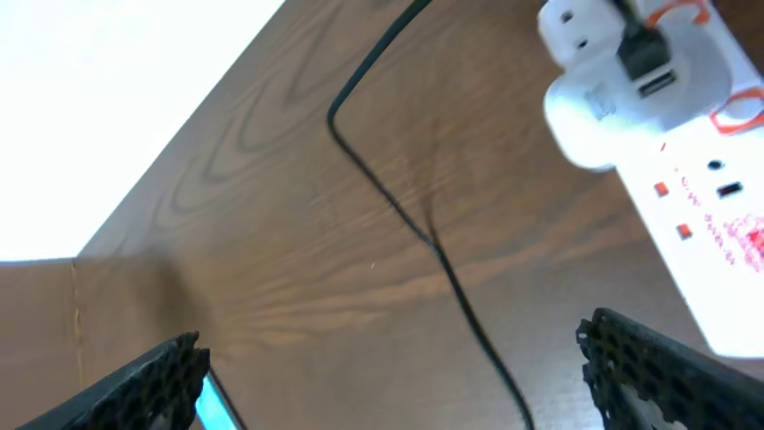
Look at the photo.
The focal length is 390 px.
Query: Tell me if the power strip is further right than the fingers.
1. No 2. Yes
Result: 2. Yes
Query: Is the power strip higher or lower than the gripper's aim point in the wrist camera, and by what distance?
1. 3 cm up 2. 3 cm down
Result: 1. 3 cm up
